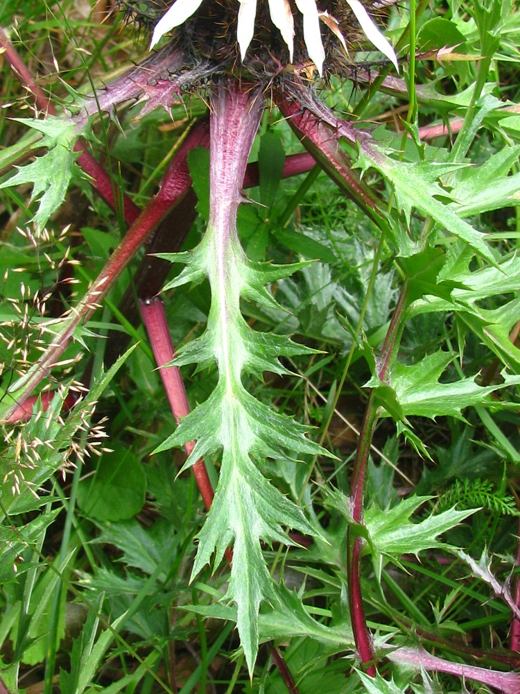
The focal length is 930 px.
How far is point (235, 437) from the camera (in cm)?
20.7
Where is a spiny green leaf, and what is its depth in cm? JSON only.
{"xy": [425, 194], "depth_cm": 20.8}
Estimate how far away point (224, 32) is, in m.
0.208
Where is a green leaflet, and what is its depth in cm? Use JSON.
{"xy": [231, 400], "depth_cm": 21.0}
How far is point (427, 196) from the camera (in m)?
0.208
